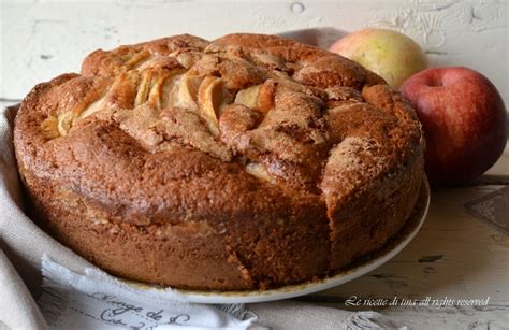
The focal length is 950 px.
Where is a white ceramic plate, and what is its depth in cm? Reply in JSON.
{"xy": [329, 281], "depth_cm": 52.1}
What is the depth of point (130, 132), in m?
0.54
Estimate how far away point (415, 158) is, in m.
0.55
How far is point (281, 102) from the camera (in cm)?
56.2
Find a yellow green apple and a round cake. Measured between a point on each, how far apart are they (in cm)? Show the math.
Yellow green apple: at (383, 53), depth ≈ 74.0 cm
Round cake: at (220, 160), depth ≈ 52.5 cm
Difference in the image plane ≈ 14.7 cm
Depth difference = 74.0 - 52.5 = 21.5 cm
Straight-line distance = sqrt(difference in the image plane^2 + depth difference^2) = sqrt(14.7^2 + 21.5^2) = 26.0 cm
